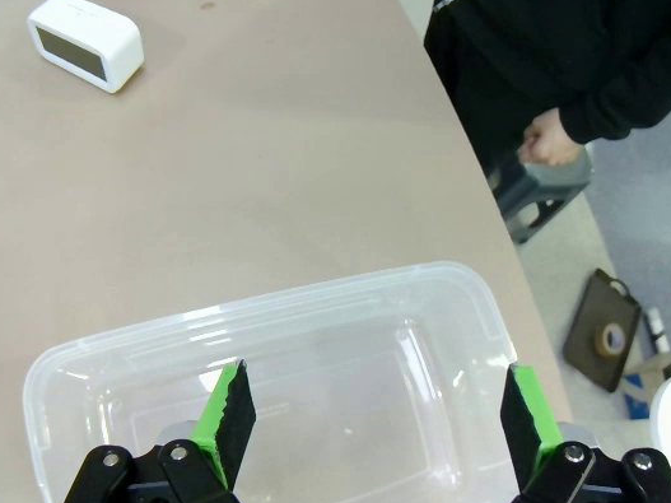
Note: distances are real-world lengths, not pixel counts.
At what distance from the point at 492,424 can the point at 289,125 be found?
33.6 cm

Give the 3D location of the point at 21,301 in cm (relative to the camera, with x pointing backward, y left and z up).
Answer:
(-34.4, 28.1, -4.6)

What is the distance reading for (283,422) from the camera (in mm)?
358

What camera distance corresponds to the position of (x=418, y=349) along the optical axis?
1.305 ft

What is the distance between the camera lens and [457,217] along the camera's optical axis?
17.62 inches

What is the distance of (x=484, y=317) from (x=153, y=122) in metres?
0.350

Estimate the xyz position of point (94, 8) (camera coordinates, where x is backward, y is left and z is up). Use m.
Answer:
(-0.371, 0.242, 0.240)

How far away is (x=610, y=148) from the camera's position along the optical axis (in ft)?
5.822

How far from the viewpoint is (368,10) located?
51.6cm

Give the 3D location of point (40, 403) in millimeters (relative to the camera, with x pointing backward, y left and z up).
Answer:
(-238, 186, -96)

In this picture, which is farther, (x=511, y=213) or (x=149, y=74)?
(x=511, y=213)

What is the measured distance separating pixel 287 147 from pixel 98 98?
0.682 feet

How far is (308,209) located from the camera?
421mm

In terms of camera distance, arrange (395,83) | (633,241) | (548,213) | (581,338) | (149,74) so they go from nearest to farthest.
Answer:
(149,74) < (395,83) < (548,213) < (581,338) < (633,241)

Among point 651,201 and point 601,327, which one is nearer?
point 601,327

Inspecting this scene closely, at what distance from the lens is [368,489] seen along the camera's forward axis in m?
0.351

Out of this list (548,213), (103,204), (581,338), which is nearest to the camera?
(103,204)

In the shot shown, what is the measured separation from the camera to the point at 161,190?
40.0 cm

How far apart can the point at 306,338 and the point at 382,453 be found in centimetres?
11.9

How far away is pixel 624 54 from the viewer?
457mm

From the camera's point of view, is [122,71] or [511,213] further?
[511,213]

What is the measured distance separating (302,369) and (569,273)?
4.653 ft

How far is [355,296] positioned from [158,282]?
177 mm
